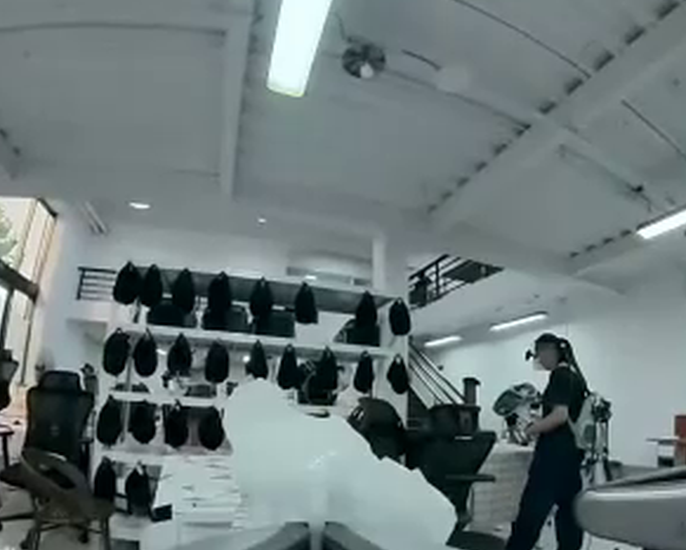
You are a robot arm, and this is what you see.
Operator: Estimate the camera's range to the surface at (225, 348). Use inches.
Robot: I'd say 80.7 in.
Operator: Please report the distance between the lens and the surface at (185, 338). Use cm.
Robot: Depth: 198.4 cm.
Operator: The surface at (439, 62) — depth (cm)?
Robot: It's about 196.8 cm away.
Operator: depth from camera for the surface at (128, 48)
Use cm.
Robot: Around 177.7 cm.
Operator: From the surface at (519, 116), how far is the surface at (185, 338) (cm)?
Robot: Estimated: 256.1 cm.
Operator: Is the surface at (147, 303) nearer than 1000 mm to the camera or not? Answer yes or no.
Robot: No.
